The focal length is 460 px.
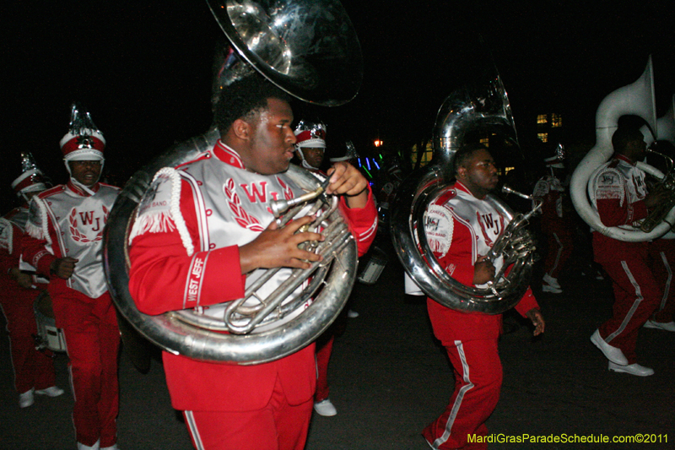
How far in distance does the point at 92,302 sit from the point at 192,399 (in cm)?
202

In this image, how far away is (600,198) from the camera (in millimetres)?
4363

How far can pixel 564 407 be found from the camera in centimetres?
377

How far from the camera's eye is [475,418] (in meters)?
2.80

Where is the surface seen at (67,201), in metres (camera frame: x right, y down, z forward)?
(-1.96, -0.17, 3.35)

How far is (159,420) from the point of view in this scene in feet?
12.6

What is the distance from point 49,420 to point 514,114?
16752 mm

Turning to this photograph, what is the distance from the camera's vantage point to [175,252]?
1.53m

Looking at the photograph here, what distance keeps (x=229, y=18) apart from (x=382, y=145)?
73.4ft

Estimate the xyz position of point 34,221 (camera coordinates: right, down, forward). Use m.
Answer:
(-2.20, -0.02, 3.35)

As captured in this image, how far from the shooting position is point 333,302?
167 cm

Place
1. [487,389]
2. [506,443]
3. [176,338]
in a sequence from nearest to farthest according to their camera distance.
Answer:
[176,338] < [487,389] < [506,443]

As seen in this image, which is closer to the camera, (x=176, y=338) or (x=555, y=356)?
(x=176, y=338)

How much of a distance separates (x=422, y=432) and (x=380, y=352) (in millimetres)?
1968

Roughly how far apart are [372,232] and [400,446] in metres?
2.07

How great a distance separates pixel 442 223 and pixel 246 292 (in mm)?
1673

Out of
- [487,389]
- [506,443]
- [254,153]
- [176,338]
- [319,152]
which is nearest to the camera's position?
[176,338]

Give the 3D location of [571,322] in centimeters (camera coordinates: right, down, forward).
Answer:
(304, 127, 600)

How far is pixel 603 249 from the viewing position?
447 cm

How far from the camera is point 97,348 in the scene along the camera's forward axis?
10.5 feet

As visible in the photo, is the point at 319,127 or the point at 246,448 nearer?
the point at 246,448

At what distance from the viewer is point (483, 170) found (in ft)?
10.4

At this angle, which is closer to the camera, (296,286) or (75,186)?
(296,286)
